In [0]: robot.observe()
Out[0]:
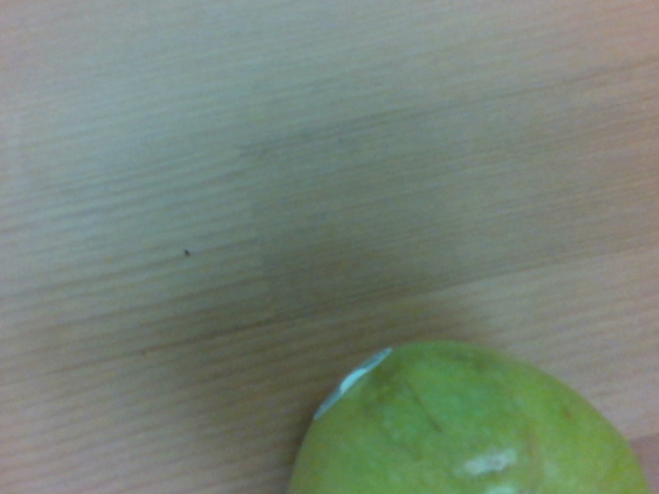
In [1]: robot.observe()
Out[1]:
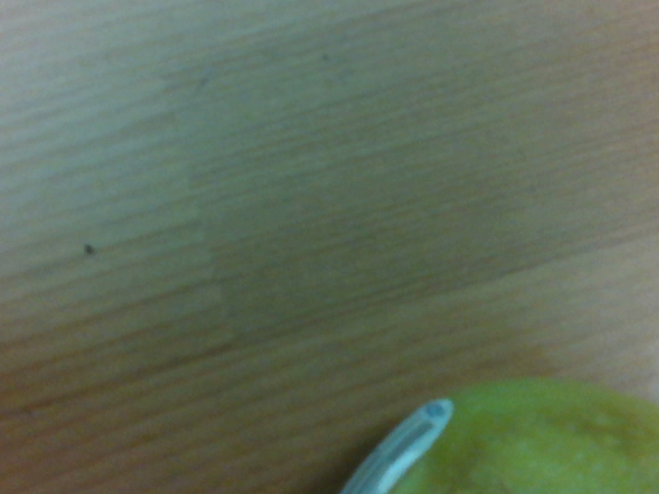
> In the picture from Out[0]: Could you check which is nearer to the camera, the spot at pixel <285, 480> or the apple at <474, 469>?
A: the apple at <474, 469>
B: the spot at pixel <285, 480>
A
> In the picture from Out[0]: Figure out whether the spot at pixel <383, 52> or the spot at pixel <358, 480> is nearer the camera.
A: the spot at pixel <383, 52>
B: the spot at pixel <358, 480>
B
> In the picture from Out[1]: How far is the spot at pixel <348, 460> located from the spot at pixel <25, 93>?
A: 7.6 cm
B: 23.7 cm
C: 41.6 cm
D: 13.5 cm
A
